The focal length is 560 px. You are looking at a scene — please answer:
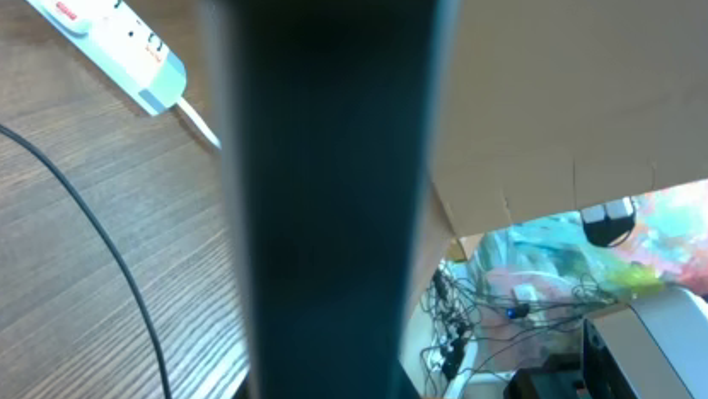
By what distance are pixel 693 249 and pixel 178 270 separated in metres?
2.309

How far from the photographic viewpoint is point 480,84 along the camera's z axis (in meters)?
0.867

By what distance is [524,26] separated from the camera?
2.618 feet

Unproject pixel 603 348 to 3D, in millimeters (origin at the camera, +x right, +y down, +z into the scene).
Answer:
(56, 33, 129)

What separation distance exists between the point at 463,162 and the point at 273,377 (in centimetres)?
91.3

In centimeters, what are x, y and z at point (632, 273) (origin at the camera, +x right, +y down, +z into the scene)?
(113.0, 29.9, 231.2)

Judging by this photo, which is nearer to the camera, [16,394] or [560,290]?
[16,394]

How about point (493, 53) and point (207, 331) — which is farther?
point (493, 53)

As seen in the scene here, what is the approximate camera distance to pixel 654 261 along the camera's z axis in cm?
232.8

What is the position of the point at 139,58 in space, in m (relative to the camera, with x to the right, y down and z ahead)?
(-0.198, -0.130, 0.494)

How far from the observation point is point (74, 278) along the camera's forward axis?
1.403ft

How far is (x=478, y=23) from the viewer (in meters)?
0.822

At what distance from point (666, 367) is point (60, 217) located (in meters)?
0.429

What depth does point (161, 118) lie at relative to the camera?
533 mm

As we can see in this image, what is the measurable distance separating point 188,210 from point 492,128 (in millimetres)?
541

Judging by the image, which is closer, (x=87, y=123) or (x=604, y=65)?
(x=87, y=123)

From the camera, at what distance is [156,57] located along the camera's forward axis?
0.512 meters

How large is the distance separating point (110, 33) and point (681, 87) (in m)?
0.719

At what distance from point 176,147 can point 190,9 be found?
6.72 inches

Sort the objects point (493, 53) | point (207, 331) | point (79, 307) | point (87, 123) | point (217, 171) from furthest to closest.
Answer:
1. point (493, 53)
2. point (217, 171)
3. point (207, 331)
4. point (87, 123)
5. point (79, 307)

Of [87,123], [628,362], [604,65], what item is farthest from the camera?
[604,65]

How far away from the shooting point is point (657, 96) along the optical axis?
2.537 ft

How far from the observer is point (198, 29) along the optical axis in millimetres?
603
